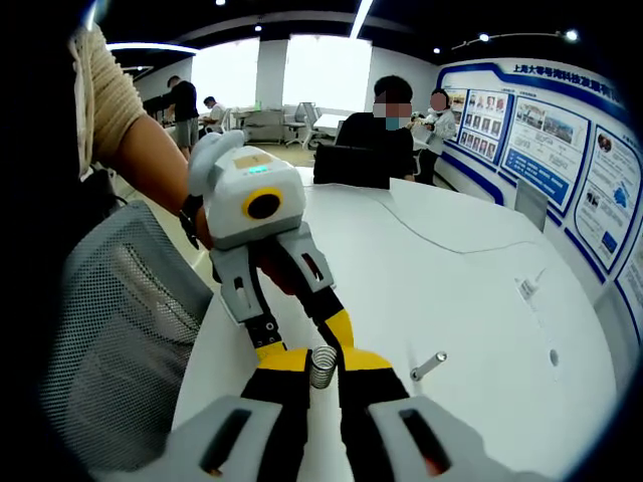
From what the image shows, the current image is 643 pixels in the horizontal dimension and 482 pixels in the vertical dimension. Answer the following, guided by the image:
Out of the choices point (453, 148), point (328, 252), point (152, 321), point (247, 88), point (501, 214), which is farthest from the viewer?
point (247, 88)

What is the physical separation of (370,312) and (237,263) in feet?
0.603

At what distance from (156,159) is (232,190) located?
0.542 ft

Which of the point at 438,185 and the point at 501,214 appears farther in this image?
the point at 438,185

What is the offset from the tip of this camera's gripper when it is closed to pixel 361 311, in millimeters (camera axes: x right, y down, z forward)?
(43, 21, 141)

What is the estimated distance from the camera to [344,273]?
31.9 centimetres

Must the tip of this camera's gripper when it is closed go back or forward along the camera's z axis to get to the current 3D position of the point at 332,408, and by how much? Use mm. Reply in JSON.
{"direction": "forward", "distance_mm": 42}

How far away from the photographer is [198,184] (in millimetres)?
122

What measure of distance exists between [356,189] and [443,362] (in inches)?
19.15

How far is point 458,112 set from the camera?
2612mm

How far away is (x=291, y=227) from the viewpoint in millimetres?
179

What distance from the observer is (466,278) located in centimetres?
33.1

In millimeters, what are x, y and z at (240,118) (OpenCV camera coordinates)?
(-1879, -2880, 3797)

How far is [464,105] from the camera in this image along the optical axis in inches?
94.34

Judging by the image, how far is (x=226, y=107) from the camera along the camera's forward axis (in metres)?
2.813

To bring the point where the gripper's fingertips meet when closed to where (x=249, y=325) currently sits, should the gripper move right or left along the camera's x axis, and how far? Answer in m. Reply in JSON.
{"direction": "left", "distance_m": 0.058}

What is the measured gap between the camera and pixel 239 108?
11.842 feet

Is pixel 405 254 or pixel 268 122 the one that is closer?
pixel 405 254

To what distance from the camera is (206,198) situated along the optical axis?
136 millimetres

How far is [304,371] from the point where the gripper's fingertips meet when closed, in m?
0.051

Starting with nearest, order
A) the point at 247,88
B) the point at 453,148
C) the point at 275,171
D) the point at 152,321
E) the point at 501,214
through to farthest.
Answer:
the point at 275,171, the point at 152,321, the point at 501,214, the point at 453,148, the point at 247,88

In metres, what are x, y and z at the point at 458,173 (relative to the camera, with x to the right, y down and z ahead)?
(2.247, -1.274, 2.905)

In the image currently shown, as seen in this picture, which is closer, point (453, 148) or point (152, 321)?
point (152, 321)

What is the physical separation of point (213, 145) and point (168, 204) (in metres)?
0.143

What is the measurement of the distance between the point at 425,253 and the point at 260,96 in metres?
4.820

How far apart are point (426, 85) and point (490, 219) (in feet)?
15.185

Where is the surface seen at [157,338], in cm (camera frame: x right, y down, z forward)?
(-19.9, 10.7, 17.5)
